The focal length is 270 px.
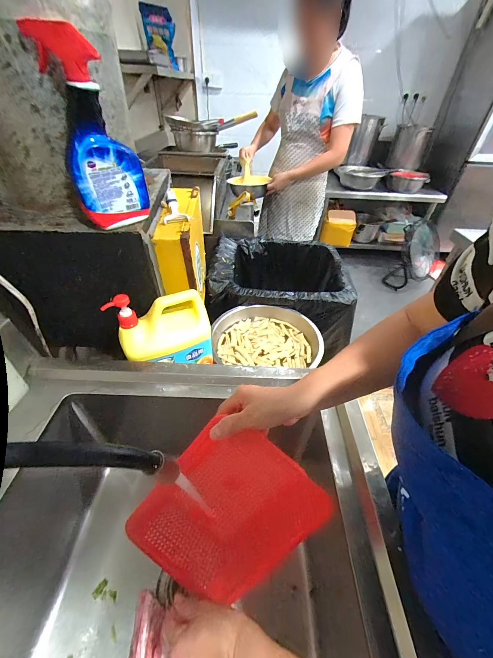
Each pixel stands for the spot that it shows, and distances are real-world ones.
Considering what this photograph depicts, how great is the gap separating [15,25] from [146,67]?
133.8cm

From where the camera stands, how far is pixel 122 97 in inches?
21.06

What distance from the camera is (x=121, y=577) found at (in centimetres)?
56.2

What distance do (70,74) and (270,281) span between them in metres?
0.946

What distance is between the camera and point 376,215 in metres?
2.401

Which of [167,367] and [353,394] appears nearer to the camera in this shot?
[353,394]

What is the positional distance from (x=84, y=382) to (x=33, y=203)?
1.228 feet

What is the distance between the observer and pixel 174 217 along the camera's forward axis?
0.643 m

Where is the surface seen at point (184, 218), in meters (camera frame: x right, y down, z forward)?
(-0.149, -0.265, 0.644)

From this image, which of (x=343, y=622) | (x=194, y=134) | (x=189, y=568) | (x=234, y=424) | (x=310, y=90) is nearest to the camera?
(x=234, y=424)

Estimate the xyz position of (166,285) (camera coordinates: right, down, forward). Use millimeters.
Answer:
(-200, -110, 668)

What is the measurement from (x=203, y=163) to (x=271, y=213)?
0.602 metres

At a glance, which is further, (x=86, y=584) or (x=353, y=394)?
(x=86, y=584)

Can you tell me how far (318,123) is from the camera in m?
1.223

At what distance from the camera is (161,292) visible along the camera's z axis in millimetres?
680

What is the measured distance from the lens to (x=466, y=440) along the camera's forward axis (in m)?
0.190

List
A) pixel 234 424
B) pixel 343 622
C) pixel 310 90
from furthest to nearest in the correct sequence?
pixel 310 90
pixel 343 622
pixel 234 424

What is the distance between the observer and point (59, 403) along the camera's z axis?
511 mm

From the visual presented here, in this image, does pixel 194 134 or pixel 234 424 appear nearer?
pixel 234 424

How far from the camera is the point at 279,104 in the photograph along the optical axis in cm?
138.0

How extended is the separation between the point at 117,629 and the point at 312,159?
1660 millimetres

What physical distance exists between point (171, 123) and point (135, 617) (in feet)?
6.363

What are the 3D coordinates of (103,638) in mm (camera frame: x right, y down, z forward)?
(-257, 557, 482)
